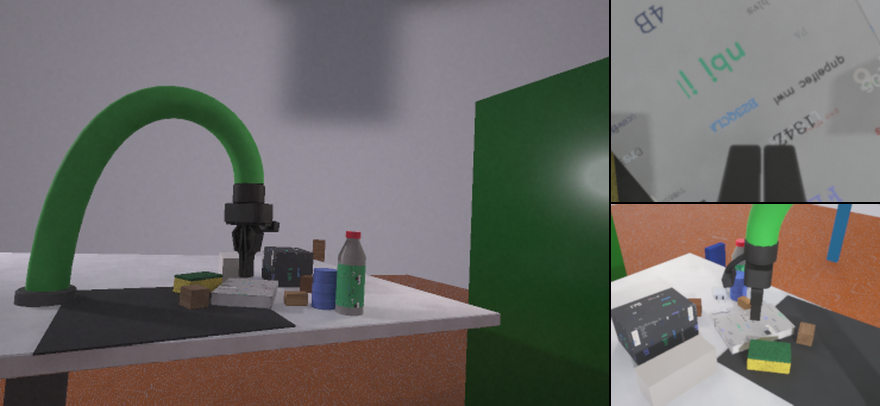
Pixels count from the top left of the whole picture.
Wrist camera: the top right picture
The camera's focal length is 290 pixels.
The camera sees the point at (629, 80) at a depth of 12.0 cm.
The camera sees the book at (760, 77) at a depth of 11.8 cm.
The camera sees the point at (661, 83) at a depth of 12.0 cm.
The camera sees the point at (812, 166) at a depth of 13.0 cm.
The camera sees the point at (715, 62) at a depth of 11.7 cm.
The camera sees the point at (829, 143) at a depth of 12.6 cm.
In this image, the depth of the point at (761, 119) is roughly 12.4 cm.
